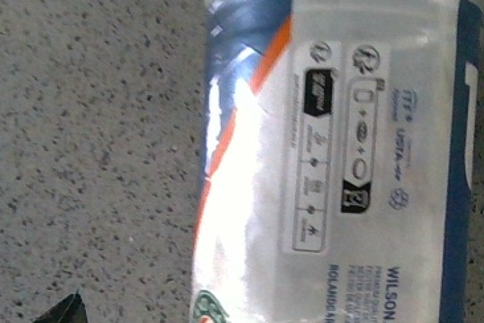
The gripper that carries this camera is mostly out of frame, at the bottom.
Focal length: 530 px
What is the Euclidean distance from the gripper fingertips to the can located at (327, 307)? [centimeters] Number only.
1.4

